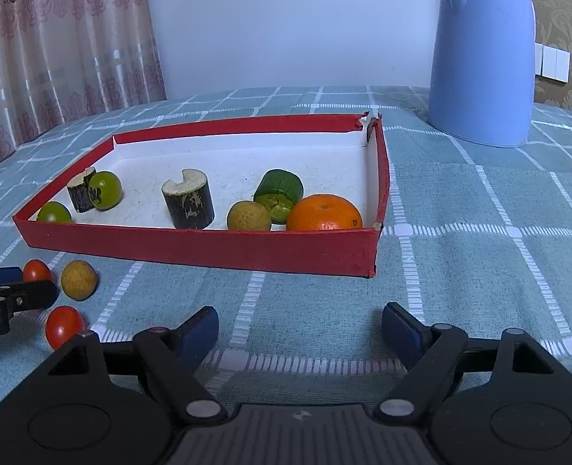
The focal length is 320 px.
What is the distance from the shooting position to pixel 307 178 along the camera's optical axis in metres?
0.284

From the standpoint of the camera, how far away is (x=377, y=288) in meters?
0.179

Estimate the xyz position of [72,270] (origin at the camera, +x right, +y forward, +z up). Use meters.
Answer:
(-0.140, 0.181, -0.025)

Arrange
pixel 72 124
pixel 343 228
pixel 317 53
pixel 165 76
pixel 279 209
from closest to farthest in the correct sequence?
1. pixel 343 228
2. pixel 279 209
3. pixel 72 124
4. pixel 317 53
5. pixel 165 76

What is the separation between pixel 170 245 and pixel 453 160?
27.8cm

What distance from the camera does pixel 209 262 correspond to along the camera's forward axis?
0.660 feet

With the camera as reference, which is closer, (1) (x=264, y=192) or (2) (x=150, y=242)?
(2) (x=150, y=242)

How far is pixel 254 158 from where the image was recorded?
1.073 ft

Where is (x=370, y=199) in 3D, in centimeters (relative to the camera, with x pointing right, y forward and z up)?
(6.3, 23.9, 2.5)

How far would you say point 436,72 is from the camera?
1.175ft

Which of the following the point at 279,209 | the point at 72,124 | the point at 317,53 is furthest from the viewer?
the point at 317,53

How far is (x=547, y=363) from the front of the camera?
5.9 centimetres

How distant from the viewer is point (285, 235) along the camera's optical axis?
17.3cm

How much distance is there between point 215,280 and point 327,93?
466 millimetres

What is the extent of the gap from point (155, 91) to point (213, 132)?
47.98 inches

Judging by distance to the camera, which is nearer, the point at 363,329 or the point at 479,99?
the point at 363,329

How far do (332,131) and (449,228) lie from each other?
6.42 inches

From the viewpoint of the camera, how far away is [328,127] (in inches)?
12.70

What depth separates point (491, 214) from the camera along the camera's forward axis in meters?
0.220

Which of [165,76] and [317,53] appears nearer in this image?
[317,53]

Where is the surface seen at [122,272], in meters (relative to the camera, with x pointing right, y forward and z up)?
(-0.115, 0.211, -0.028)

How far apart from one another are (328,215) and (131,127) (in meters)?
0.483

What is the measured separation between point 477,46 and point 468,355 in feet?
1.186
